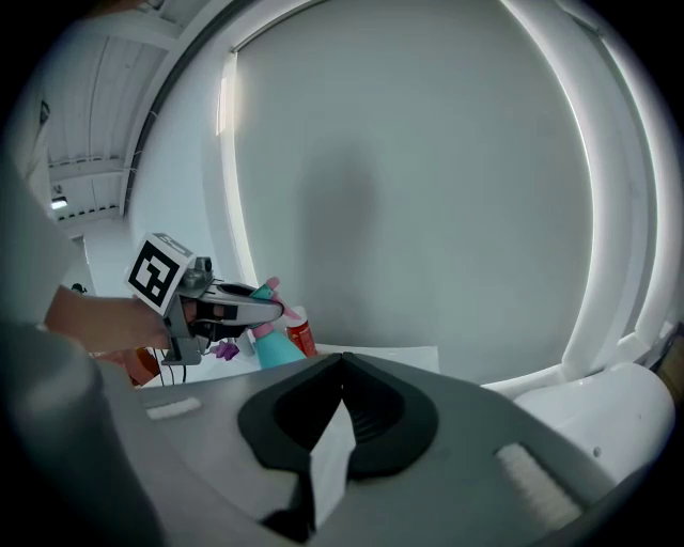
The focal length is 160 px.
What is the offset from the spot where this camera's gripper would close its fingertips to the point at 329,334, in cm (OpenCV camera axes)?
(-5.1, 22.1, 57.5)

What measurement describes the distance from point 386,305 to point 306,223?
0.41 metres

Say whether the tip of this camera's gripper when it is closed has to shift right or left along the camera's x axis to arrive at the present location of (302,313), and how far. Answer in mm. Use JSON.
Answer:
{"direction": "left", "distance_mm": 106}

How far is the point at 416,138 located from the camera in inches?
14.87

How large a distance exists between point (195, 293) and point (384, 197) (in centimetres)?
50.3

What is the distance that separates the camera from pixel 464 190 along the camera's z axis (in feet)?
1.25

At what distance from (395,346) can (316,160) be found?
75.4 cm

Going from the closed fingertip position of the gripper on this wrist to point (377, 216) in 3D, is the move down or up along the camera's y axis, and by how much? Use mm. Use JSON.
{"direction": "up", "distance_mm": 230}

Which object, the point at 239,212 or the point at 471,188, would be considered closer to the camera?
the point at 471,188

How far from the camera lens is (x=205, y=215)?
510mm

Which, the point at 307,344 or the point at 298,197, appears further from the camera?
the point at 298,197

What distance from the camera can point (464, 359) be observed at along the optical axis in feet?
1.72

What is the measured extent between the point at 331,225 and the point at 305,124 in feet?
1.31

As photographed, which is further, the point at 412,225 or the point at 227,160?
the point at 227,160

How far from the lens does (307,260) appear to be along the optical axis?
0.61 m

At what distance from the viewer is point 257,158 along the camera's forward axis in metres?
0.55

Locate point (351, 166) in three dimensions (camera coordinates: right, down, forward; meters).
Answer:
(0.026, -0.341, 0.461)

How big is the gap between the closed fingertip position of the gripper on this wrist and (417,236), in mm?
460

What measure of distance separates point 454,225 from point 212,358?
1.06 meters

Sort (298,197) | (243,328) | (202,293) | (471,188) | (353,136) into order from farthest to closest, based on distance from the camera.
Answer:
(298,197) → (353,136) → (471,188) → (243,328) → (202,293)

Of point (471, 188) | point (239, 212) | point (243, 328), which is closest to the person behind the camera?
point (243, 328)

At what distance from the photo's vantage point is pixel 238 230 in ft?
2.13

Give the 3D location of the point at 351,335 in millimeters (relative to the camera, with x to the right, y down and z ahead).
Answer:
(34, 265, 649)

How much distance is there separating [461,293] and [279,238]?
2.290 feet

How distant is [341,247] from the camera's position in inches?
21.66

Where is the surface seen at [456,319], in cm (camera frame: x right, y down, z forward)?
(40.7, 16.9, 49.5)

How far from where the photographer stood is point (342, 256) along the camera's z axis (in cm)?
55.9
